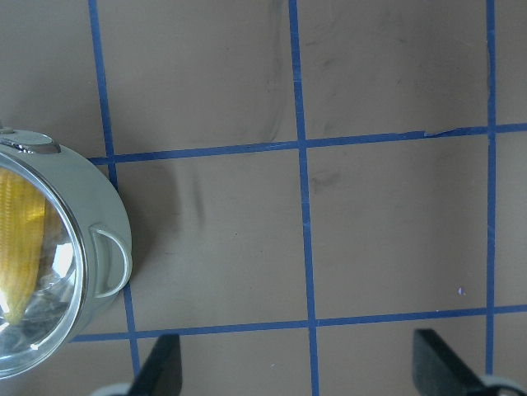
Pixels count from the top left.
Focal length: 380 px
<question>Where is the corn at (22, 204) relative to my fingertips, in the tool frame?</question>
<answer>left: 10.6 inches, then up: 1.2 inches, then forward: 9.6 inches</answer>
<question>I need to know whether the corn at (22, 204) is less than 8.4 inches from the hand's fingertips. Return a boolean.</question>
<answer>false</answer>
